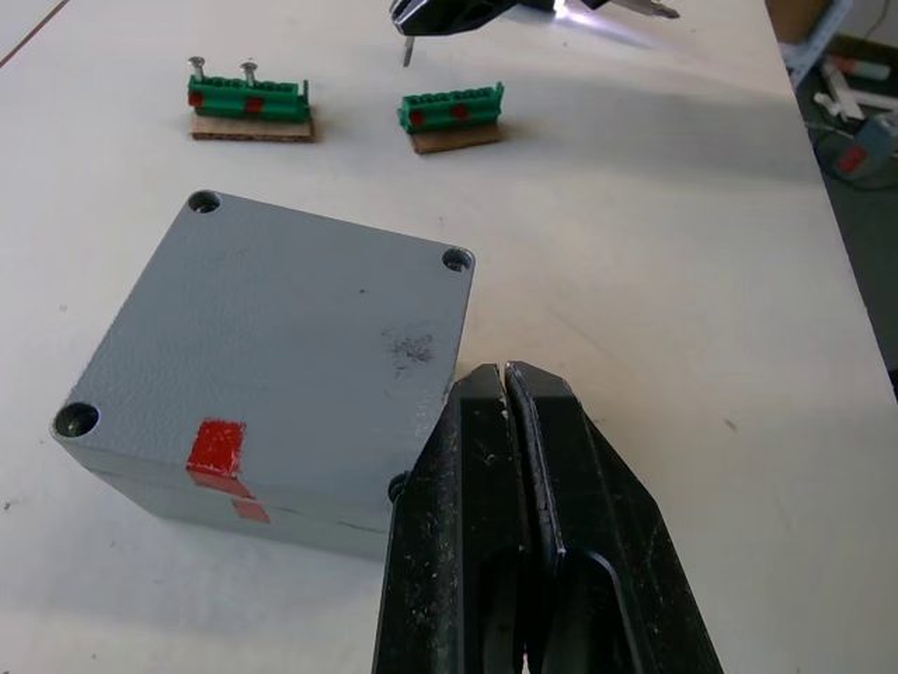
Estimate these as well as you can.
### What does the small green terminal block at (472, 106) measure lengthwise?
4.7 cm.

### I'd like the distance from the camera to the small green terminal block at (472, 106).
24.6 cm.

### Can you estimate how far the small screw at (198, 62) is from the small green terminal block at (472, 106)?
11.4 cm.

